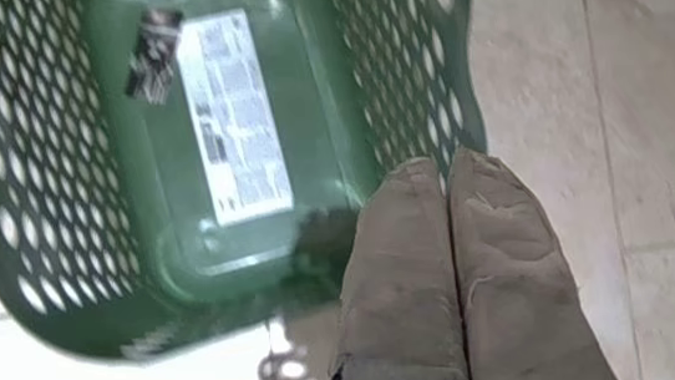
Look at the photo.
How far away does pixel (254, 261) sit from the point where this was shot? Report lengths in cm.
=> 73 centimetres
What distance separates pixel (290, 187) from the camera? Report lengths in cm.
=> 74 centimetres
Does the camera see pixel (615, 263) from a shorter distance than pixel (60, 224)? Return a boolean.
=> false
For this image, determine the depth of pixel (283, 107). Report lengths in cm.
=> 75 centimetres
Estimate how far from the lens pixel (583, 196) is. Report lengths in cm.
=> 75 centimetres
